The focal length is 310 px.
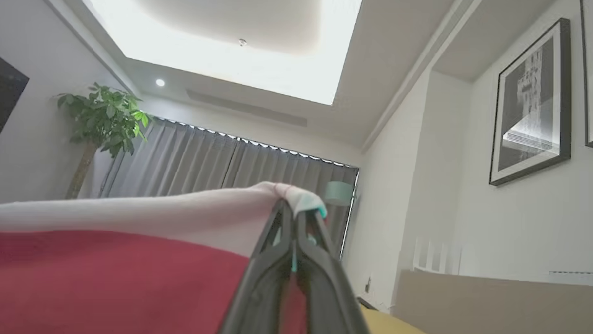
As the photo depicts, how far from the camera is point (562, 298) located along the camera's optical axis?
2.052 feet

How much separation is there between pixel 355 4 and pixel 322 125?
1.660m

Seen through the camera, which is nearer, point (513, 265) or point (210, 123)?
point (513, 265)

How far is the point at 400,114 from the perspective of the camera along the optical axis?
2.485 metres

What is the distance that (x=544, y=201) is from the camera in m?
1.104

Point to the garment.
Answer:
[62,286]

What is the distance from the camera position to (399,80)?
2588 mm

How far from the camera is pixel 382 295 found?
1710 millimetres

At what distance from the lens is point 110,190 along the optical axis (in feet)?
11.716

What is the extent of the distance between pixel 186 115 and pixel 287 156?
54.16 inches

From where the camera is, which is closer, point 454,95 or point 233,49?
point 454,95

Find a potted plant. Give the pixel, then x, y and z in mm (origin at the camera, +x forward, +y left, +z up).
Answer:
(103, 119), at (2863, 1830, 452)

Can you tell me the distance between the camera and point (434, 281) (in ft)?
3.982

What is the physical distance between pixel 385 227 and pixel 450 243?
45.8 centimetres

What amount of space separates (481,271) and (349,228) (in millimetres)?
2045

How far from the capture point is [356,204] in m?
3.360

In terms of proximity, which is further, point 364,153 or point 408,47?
point 364,153

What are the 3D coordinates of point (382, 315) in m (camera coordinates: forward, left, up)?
(1.123, -0.323, -0.559)

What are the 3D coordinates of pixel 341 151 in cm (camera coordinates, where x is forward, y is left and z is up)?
(381.3, -55.0, 19.0)
